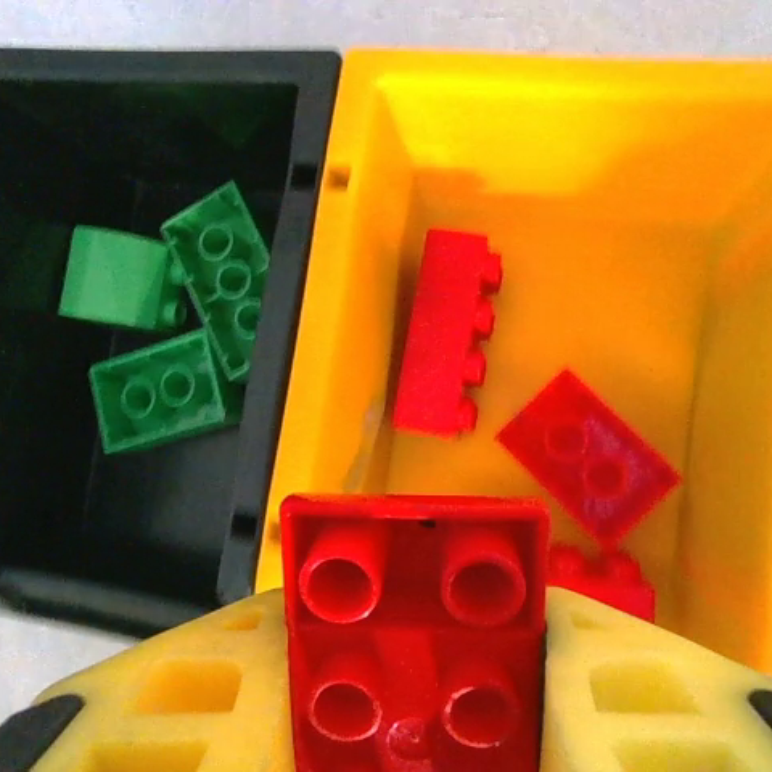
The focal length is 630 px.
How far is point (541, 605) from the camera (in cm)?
6.9
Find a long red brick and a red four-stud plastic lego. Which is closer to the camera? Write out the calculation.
Long red brick: at (443, 330), depth ≈ 19.5 cm
Red four-stud plastic lego: at (414, 618), depth ≈ 6.9 cm
Compare the depths: 6.9 < 19.5
Closer: red four-stud plastic lego
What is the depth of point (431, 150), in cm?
18.6
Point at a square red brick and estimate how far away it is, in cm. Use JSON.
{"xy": [587, 452], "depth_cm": 19.2}
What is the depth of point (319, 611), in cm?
6.6
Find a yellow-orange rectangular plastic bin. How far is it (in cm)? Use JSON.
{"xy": [764, 322], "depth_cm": 15.2}
